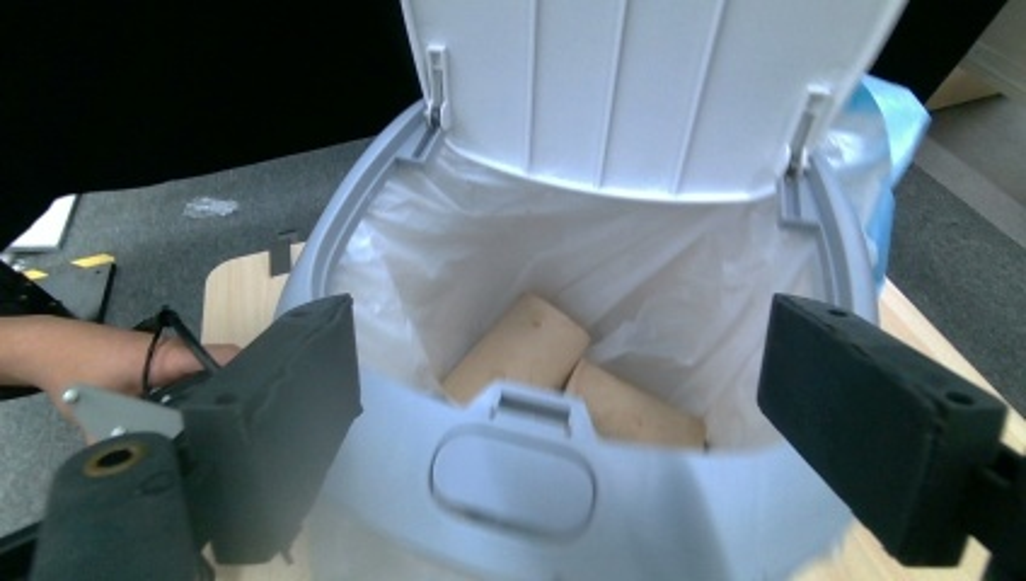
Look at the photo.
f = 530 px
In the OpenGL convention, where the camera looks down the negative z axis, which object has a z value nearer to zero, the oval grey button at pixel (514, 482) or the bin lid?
the oval grey button

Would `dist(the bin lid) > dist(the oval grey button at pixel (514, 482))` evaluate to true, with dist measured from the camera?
yes

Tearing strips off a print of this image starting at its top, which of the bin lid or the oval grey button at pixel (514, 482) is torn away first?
the bin lid

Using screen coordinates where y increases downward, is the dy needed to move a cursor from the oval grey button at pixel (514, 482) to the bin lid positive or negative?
negative

